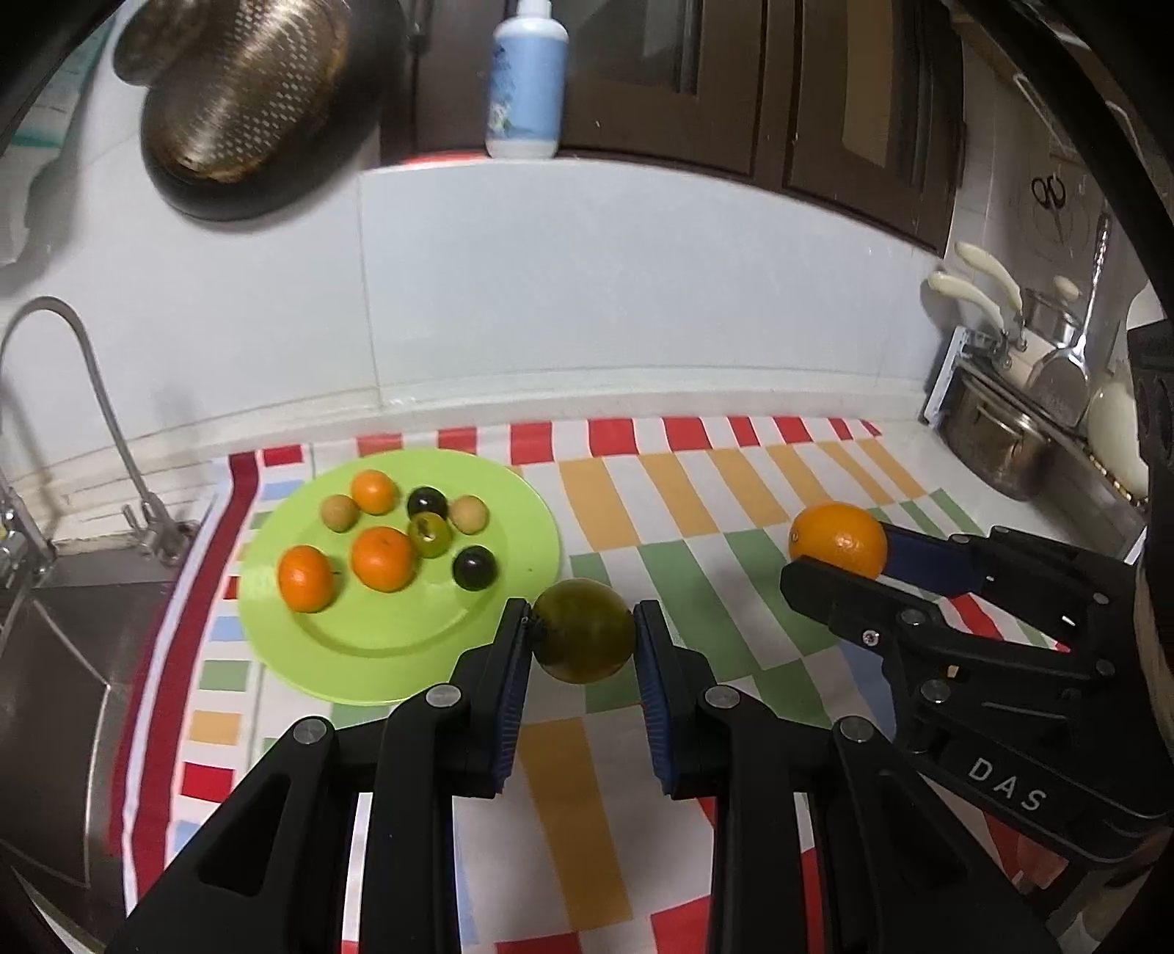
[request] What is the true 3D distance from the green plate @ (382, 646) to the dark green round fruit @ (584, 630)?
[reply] 172 mm
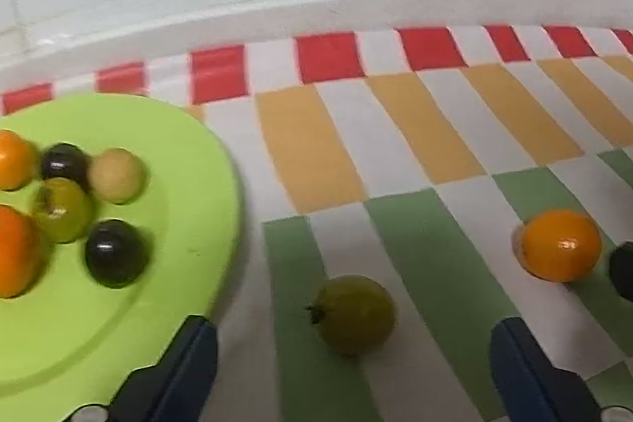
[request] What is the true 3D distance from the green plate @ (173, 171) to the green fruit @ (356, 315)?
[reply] 116 mm
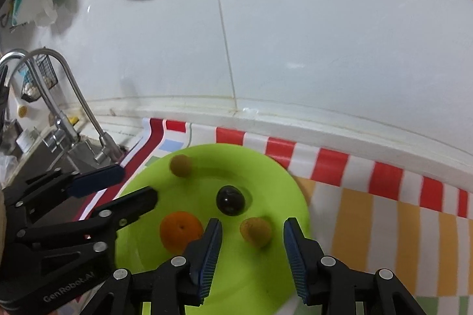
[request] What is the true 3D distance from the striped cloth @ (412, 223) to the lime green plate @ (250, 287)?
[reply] 187 mm
